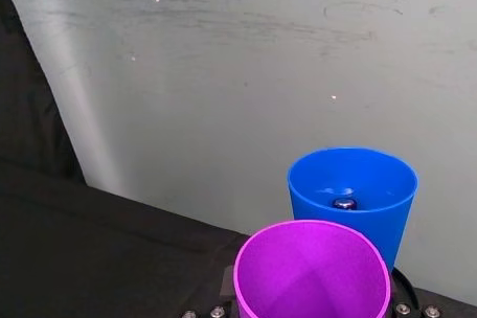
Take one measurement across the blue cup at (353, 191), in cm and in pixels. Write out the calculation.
Actual size: about 6.2 cm
Edge pixels: (296, 161), (406, 219)
Size in the image = sqrt((406 - 296)^2 + (219 - 161)^2) = 124 px
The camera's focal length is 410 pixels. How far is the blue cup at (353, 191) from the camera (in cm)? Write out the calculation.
Depth = focal length * actual size / size in the image = 410 * 6.2 / 124 = 20.5 cm
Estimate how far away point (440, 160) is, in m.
0.620
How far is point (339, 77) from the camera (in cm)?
63.0
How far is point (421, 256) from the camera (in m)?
0.724
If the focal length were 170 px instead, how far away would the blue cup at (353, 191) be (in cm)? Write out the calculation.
Depth = focal length * actual size / size in the image = 170 * 6.2 / 124 = 8.5 cm
